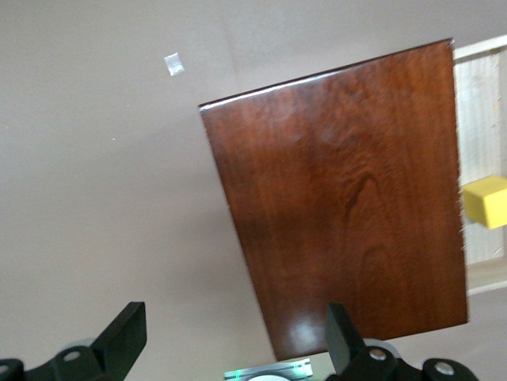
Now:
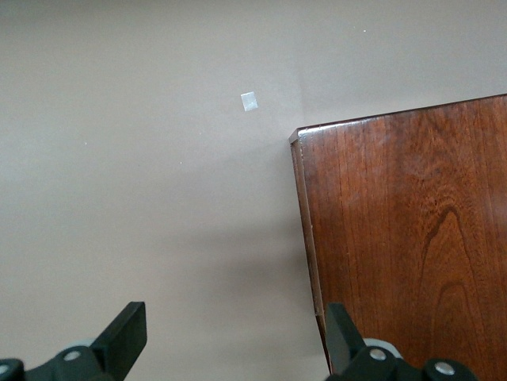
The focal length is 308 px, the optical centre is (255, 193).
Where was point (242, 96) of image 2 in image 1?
[166, 59]
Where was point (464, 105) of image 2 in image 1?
[376, 63]
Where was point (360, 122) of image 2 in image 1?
[264, 92]
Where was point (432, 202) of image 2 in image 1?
[349, 171]
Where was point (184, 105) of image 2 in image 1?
[104, 76]
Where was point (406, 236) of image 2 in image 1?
[326, 208]
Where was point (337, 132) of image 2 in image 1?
[240, 105]
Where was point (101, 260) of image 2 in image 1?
[53, 244]
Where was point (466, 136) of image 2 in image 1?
[381, 98]
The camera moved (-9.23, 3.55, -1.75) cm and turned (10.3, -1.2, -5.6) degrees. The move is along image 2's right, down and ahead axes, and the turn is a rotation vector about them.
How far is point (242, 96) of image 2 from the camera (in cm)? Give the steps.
Match in image 1: (166, 59)
Lens distortion: small
Without the rotation = (166, 59) rotated by (-10.3, 1.2, 5.6) degrees = (188, 114)
Disparity in x = 188 - 242 = -54 px
Pixels from centre = 188 - 255 = -67 px
Depth = (focal length * move right - pixels from centre * move ahead) / disparity = (308 * (-9.23) - (-67) * (-1.75)) / (-54) = (-2842.84 - 117.25) / (-54) = -2960.09 / (-54) = 54.8 cm
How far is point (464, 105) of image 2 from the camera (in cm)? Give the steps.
Match in image 1: (376, 63)
Lens distortion: small
Without the rotation = (376, 63) rotated by (-10.3, 1.2, 5.6) degrees = (386, 135)
Disparity in x = 386 - 464 = -78 px
Pixels from centre = 386 - 255 = 131 px
Depth = (focal length * move right - pixels from centre * move ahead) / disparity = (308 * (-9.23) - 131 * (-1.75)) / (-78) = (-2842.84 - (-229.25)) / (-78) = -2613.59 / (-78) = 33.5 cm
